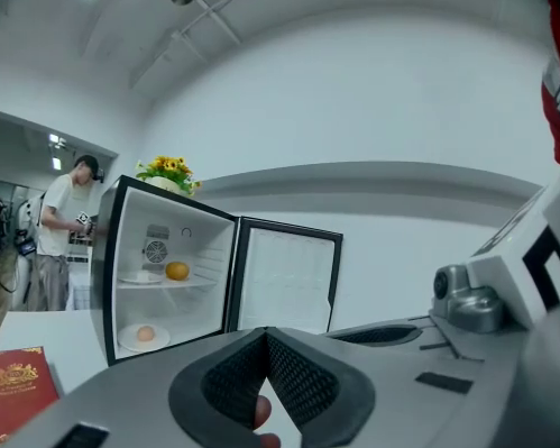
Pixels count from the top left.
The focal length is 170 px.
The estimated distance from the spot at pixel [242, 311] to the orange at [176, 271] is two hundred seventy-four millimetres.
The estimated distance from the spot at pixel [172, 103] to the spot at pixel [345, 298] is two thousand four hundred sixty millimetres.
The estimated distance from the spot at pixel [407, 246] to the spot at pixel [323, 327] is four hundred fifty-five millimetres.
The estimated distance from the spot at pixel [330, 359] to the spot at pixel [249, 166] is eight hundred twenty-eight millimetres.
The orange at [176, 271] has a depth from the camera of four hundred eighty-one millimetres.
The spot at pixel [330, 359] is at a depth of sixty millimetres.
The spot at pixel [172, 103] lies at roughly one thousand five hundred sixty millimetres from the camera.
